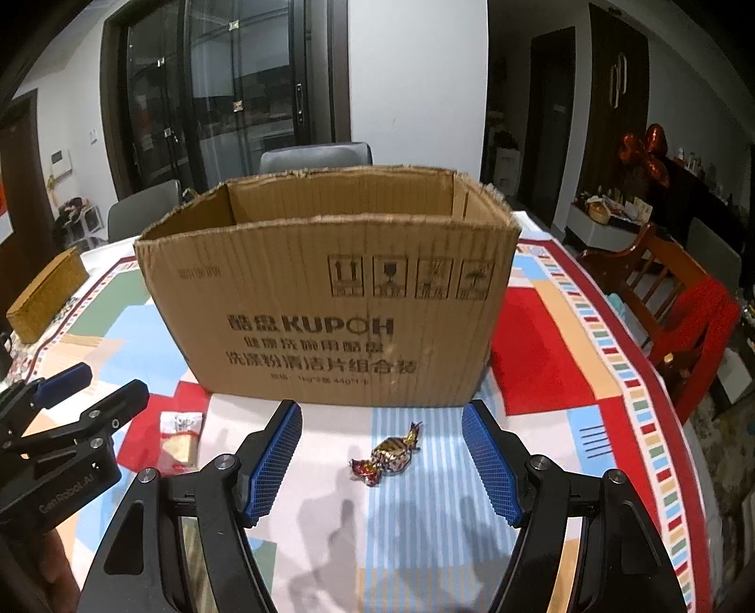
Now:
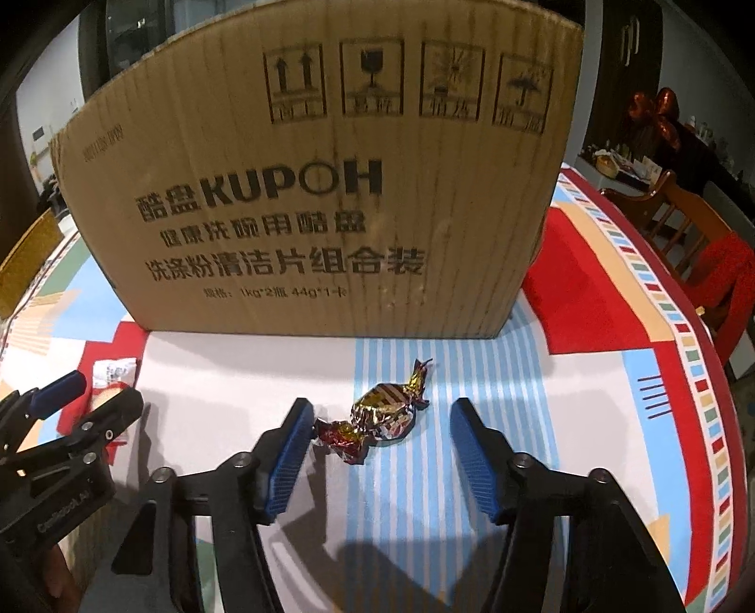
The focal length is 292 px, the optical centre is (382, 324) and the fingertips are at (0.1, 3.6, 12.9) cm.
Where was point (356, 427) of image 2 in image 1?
[374, 463]
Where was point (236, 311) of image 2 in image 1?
[291, 388]
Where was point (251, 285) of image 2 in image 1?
[306, 375]
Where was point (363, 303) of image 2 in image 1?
[379, 388]
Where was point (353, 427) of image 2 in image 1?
[372, 463]
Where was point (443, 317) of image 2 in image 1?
[429, 395]
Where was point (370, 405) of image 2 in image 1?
[383, 450]
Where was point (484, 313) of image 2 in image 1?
[456, 392]
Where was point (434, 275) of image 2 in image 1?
[422, 374]
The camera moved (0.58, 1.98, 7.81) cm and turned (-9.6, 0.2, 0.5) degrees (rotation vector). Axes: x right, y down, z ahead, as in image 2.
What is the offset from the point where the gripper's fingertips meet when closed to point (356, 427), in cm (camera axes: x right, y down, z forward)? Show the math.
Match in image 1: (374, 463)
Lens distortion: too large to triangulate
Estimated depth: about 11.2 cm
Right of the camera = (x - centre x) * depth / focal length = (356 - 382) * 11.2 / 292 = -1.0 cm
Down from the camera = (y - centre y) * depth / focal length = (427 - 324) * 11.2 / 292 = 4.0 cm
From the fingertips = (right, down, depth) - fingertips = (-1.0, 4.0, 11.2) - (0.1, 3.6, 12.9) = (-1.1, 0.4, -1.7) cm
Between the fingers? yes
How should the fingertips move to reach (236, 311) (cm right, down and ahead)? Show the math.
Match in image 1: (291, 388)
Lens distortion: too large to triangulate
Estimated depth: about 13.5 cm
Right of the camera: about -7.4 cm
Down from the camera: about -0.7 cm
From the fingertips = (right, down, depth) - fingertips = (-7.4, -0.7, 13.5) - (0.1, 3.6, 12.9) = (-7.5, -4.3, 0.6) cm
Between the fingers? no
